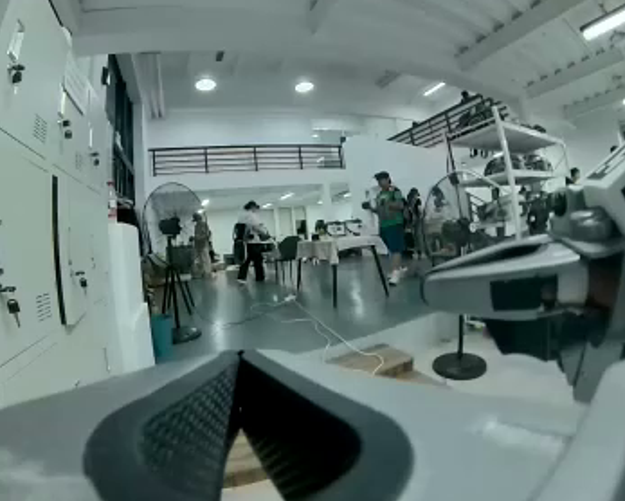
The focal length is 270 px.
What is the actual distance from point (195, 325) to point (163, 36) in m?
2.610

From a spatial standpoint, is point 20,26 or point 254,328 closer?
point 20,26

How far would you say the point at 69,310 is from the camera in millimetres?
540

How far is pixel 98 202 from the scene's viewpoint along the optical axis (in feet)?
2.848

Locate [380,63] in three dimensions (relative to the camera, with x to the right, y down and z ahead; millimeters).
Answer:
(739, -1719, 2296)

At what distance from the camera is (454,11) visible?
1.980 m

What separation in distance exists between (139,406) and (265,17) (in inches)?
98.17

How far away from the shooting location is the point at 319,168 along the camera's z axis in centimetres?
545.7

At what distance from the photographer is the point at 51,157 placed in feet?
1.559

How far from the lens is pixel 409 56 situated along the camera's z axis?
7.758 feet

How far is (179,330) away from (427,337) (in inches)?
88.44

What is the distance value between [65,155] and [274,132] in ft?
16.590

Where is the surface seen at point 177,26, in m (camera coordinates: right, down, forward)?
(-0.873, -1.611, 1.382)

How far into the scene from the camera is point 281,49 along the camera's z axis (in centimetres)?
186.2

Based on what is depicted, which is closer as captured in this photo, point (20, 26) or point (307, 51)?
point (20, 26)

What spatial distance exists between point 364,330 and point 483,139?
2.207 m

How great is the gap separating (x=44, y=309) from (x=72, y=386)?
256 mm

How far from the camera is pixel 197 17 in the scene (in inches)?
56.80

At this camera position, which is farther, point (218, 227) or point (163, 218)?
point (218, 227)

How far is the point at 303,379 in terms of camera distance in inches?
3.58

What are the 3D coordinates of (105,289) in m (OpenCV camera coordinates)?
(-0.837, 0.189, 0.915)

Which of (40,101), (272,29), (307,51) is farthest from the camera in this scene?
(307,51)

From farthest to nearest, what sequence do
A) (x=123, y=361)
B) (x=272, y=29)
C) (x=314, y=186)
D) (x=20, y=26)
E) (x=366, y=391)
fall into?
(x=314, y=186) > (x=272, y=29) > (x=123, y=361) > (x=20, y=26) > (x=366, y=391)
